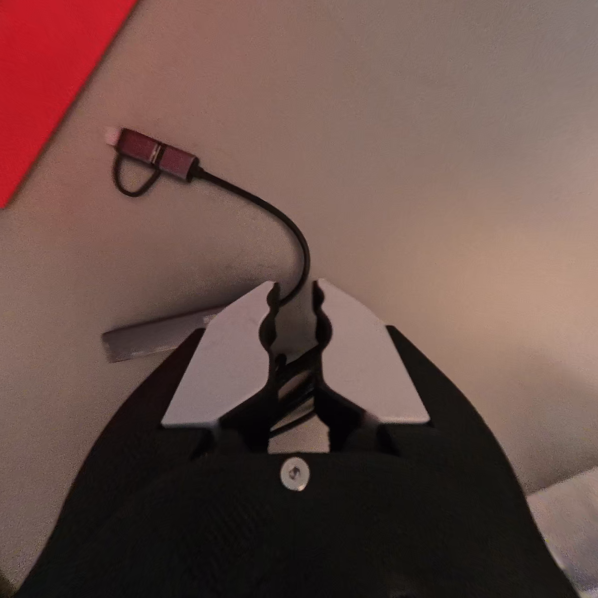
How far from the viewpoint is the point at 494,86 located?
0.442 feet

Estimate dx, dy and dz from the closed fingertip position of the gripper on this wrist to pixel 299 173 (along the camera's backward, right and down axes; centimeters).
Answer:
(-0.7, 0.2, -6.9)

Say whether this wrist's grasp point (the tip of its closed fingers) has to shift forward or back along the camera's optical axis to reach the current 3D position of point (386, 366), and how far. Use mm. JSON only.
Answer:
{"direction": "back", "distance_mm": 66}

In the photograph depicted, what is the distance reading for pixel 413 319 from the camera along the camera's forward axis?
0.16 m

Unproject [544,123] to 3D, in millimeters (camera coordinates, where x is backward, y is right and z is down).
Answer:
(-135, 132, -94)

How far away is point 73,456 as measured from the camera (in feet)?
0.65

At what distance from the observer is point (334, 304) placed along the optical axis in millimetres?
107

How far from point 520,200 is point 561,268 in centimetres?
4.6

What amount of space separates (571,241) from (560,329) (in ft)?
0.17

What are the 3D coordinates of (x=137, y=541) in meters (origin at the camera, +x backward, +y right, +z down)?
(-0.042, -0.027, 0.040)

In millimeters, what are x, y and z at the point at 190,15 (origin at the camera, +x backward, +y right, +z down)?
(-145, -63, -164)

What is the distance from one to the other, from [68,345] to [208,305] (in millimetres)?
113

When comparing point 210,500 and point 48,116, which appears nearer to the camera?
point 210,500

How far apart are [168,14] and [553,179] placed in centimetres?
23.8

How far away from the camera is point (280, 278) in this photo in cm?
16.2

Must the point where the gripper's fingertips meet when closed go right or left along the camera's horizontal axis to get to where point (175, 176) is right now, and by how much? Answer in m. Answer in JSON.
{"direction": "left", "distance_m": 0.075}

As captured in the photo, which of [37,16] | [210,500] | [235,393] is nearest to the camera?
[210,500]

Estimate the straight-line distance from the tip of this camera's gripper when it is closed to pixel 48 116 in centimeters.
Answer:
18.1

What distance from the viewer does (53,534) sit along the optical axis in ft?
0.15

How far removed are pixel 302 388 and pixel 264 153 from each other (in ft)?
0.50

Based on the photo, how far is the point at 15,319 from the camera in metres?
0.18

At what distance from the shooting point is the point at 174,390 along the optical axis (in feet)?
0.23

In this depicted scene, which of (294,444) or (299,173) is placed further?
(294,444)

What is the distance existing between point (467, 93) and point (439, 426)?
17.1 cm

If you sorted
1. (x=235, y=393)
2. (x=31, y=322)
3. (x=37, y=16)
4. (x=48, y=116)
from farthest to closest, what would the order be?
1. (x=31, y=322)
2. (x=48, y=116)
3. (x=37, y=16)
4. (x=235, y=393)

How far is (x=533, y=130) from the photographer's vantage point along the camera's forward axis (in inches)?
5.34

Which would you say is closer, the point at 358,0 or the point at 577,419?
the point at 358,0
